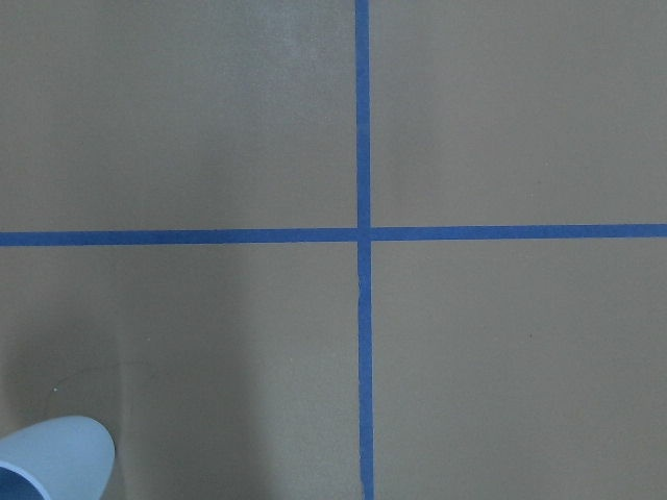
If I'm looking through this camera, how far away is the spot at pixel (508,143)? About 36.1 centimeters
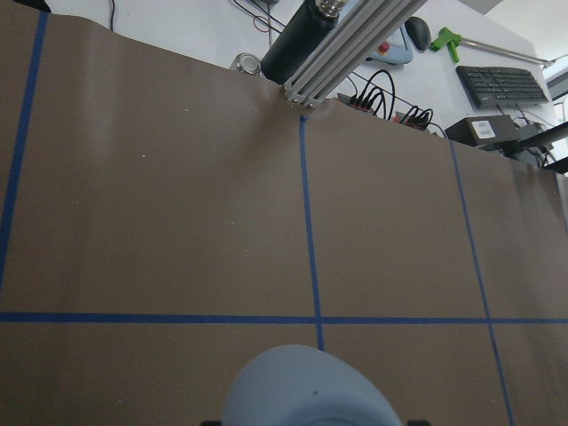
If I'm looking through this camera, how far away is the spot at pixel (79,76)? About 54.5 centimeters
